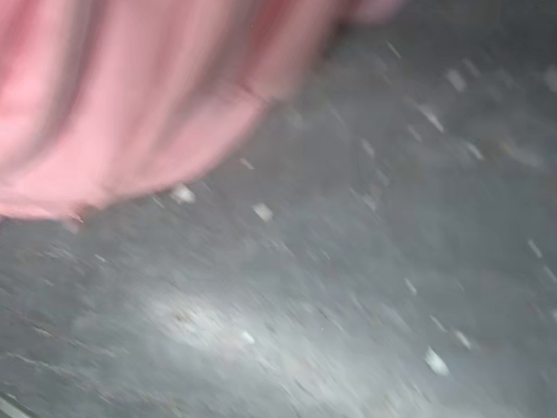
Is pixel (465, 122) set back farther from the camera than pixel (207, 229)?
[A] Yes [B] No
[B] No
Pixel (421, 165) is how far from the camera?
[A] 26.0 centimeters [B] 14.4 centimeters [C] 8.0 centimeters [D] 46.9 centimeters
[A] 26.0 centimeters
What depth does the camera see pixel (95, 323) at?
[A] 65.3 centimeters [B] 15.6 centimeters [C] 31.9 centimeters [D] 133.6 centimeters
[C] 31.9 centimeters
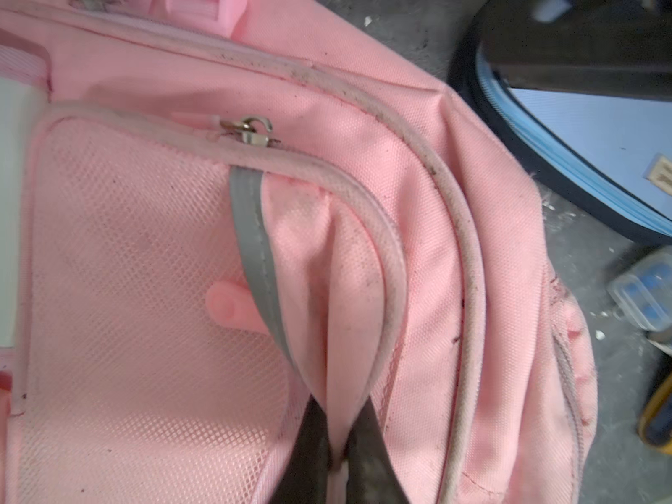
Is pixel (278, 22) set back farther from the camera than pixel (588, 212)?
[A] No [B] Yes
[A] No
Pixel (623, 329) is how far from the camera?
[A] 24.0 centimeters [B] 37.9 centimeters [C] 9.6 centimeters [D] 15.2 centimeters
[A] 24.0 centimeters
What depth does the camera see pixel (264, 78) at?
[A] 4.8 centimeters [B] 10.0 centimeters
[B] 10.0 centimeters
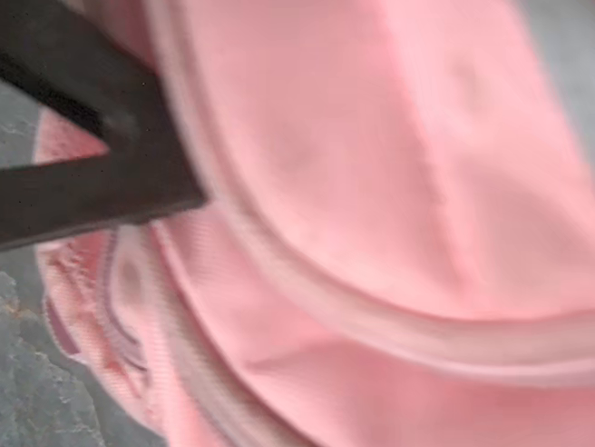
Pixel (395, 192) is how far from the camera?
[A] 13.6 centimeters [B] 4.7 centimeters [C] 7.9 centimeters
[C] 7.9 centimeters
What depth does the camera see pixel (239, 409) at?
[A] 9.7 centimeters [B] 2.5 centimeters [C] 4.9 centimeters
[A] 9.7 centimeters
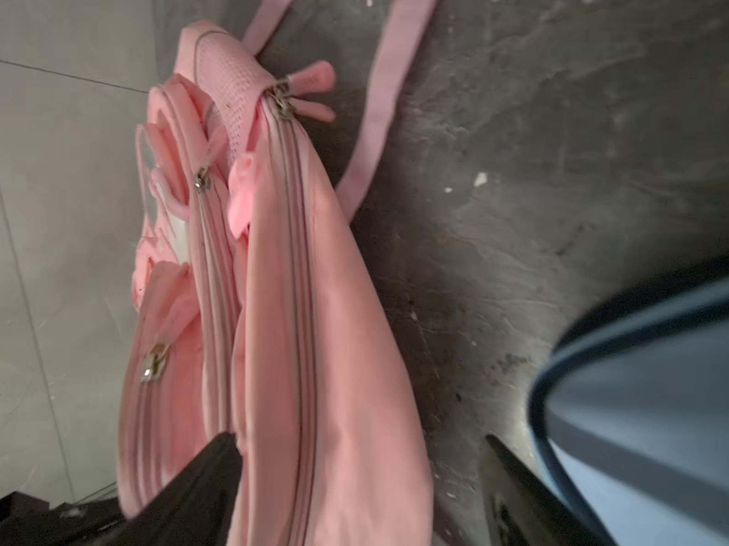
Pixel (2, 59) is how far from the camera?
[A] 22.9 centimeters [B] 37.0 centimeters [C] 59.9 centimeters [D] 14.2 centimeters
[B] 37.0 centimeters
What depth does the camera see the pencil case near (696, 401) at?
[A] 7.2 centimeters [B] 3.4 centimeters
[A] 7.2 centimeters
